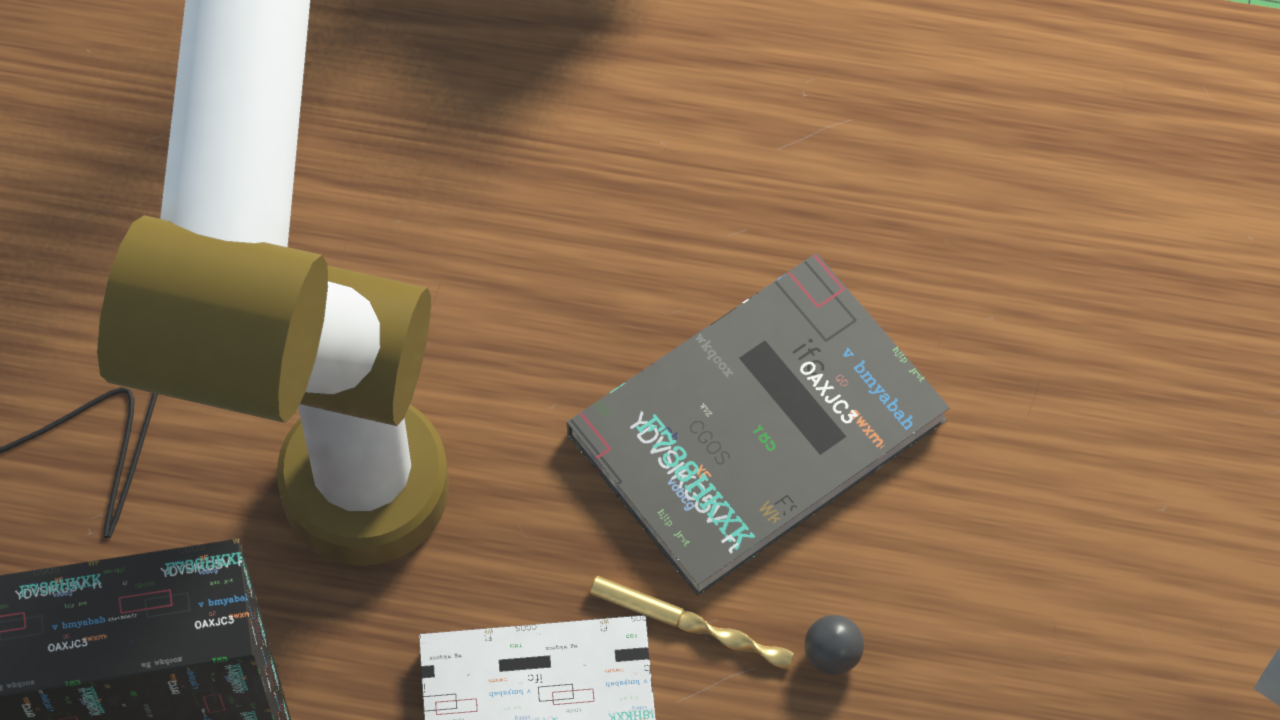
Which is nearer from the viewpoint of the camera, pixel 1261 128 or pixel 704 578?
pixel 704 578

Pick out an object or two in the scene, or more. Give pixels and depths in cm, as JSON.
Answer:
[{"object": "ball", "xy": [834, 644], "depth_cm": 170.4}]

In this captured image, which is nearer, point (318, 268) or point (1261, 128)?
point (318, 268)

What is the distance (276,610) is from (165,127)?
31.4 centimetres

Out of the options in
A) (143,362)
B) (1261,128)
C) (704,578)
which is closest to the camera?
(143,362)

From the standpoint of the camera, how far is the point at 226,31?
1.36m

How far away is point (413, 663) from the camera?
173.1cm

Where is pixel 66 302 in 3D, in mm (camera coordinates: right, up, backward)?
(-330, 33, -1822)

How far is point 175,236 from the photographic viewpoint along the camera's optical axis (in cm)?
130.0

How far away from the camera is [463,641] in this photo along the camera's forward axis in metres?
1.72

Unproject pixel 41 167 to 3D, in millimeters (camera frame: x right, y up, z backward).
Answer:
(-351, 113, -1859)

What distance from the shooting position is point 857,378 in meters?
1.79

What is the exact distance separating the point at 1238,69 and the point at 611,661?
0.53 meters

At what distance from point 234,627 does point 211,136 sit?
0.762ft

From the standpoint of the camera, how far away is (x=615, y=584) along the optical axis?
5.712 feet

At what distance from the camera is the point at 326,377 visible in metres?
1.48

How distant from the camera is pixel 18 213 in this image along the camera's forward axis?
184.6cm

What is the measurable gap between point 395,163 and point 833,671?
0.41 meters
